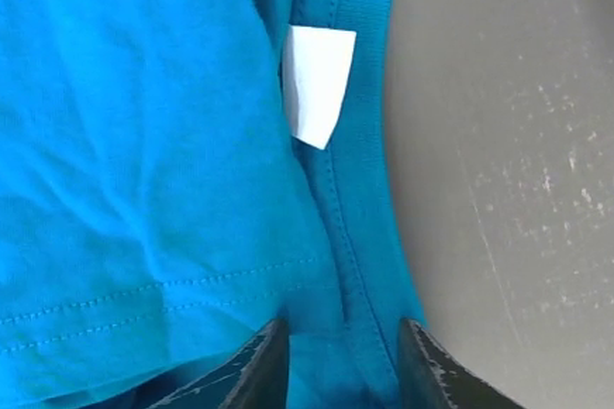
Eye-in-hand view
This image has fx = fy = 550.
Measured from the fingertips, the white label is 6.9 cm away.
